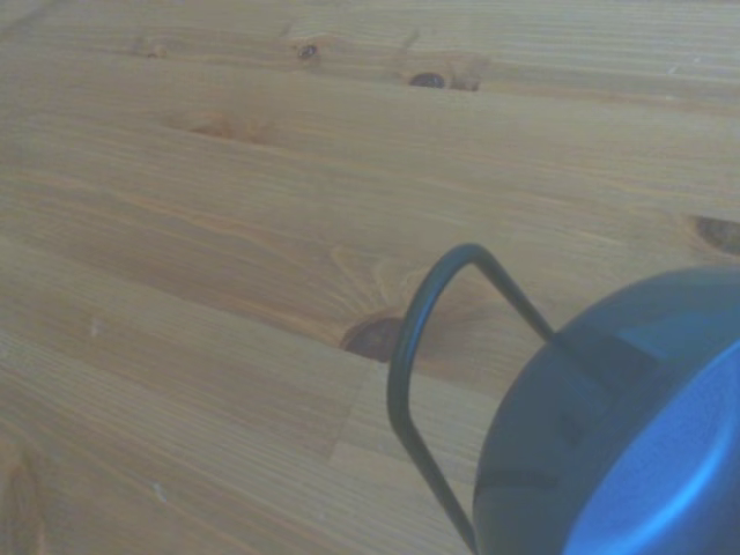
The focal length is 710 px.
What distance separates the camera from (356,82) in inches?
14.66

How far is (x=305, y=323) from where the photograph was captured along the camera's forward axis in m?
0.320

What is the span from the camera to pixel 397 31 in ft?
1.237

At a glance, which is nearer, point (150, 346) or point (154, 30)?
point (150, 346)

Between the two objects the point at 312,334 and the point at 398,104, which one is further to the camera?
the point at 398,104

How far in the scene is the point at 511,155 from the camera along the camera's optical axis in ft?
1.043

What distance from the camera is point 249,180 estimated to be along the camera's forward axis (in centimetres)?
37.0

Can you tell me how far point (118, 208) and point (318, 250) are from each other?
0.437ft

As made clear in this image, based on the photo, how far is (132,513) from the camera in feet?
1.014

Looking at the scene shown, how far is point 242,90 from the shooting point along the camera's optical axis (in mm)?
402

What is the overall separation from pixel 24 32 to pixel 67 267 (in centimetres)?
22.6

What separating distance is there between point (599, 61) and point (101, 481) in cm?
29.3

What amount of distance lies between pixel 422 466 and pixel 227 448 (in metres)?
0.090

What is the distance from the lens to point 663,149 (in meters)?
0.293

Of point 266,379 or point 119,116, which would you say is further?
point 119,116

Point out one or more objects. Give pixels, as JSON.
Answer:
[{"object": "bowl", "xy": [624, 429]}]

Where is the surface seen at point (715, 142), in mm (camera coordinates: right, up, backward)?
(138, 55, -286)

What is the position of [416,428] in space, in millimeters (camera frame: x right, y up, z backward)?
(19, -58, -280)
